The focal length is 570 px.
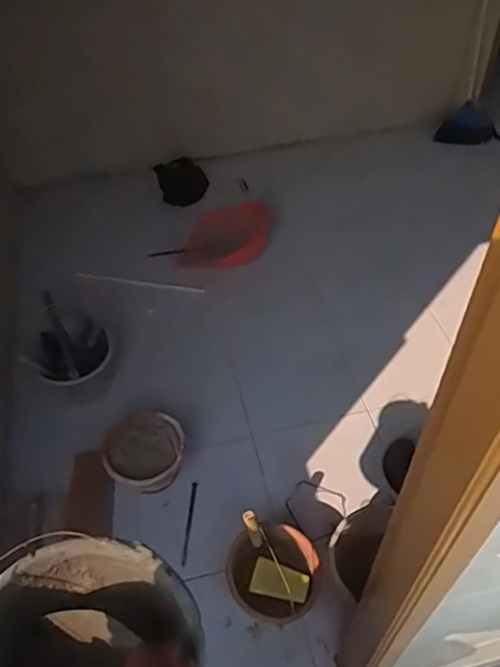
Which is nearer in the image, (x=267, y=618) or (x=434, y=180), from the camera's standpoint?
(x=267, y=618)

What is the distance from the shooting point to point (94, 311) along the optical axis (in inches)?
84.89

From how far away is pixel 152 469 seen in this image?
1.567m

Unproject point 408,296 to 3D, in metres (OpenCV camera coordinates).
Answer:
(0.653, -0.150, 2.329)

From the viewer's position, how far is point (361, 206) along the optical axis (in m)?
2.521

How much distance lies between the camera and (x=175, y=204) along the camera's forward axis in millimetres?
2604

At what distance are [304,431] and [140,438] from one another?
530 millimetres

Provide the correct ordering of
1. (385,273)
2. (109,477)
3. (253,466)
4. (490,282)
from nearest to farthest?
1. (490,282)
2. (109,477)
3. (253,466)
4. (385,273)

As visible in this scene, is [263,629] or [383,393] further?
[383,393]

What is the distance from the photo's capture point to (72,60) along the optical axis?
1.335m

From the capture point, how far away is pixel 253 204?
88.92 inches

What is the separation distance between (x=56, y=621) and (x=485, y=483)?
0.494 m

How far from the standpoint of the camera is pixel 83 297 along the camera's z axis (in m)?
2.166

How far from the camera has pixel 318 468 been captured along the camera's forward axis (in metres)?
1.702

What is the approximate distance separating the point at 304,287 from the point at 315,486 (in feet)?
2.944

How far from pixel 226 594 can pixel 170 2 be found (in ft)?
5.056

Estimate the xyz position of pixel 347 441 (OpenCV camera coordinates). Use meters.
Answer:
(0.306, 0.338, 1.757)

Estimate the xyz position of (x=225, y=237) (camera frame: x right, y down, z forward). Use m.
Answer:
(-0.097, -0.380, 2.250)

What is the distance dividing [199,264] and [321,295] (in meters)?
0.507

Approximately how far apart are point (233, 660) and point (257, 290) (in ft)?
4.247

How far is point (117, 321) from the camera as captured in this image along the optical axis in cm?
215.5

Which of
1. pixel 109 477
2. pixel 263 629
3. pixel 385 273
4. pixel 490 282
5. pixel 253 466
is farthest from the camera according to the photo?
pixel 385 273

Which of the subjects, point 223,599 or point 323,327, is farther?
point 323,327
